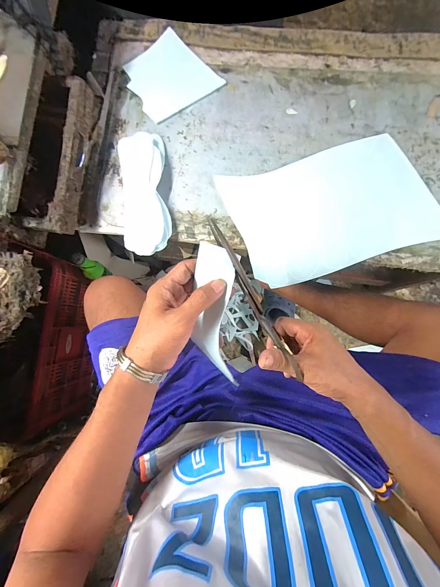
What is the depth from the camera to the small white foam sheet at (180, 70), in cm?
60.4
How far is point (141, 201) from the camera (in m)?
0.541
